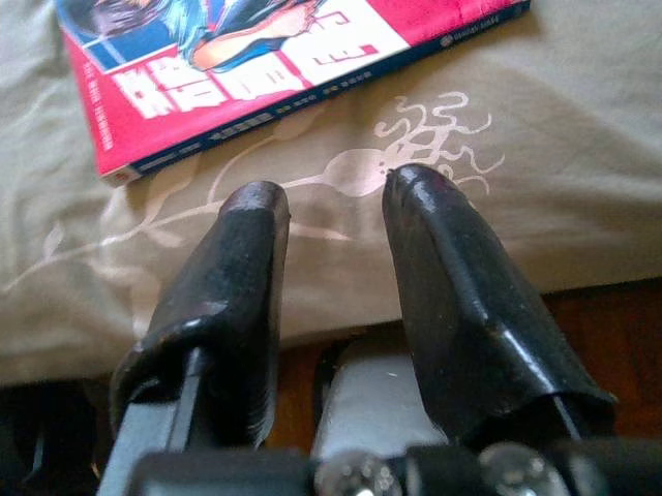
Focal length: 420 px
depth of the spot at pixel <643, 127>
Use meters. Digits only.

0.153

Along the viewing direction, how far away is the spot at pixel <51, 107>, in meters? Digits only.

0.226

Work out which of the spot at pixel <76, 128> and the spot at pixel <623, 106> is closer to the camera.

spot at pixel <623, 106>

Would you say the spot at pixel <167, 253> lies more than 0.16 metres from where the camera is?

yes

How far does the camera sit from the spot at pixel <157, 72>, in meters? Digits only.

0.204

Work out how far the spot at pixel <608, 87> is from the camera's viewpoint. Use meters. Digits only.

0.156

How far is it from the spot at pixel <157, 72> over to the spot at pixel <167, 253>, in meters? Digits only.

0.089

